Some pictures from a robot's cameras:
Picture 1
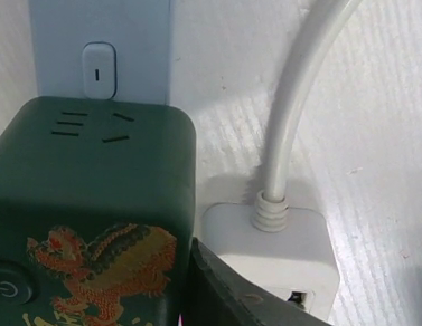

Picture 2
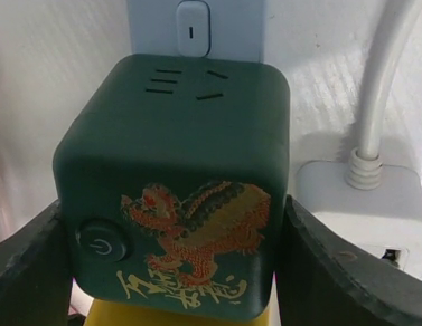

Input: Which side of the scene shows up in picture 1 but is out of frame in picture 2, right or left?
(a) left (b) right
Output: b
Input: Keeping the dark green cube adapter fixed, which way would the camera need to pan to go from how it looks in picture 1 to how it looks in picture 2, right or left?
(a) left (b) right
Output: a
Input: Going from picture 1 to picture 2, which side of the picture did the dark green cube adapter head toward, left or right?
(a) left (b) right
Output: b
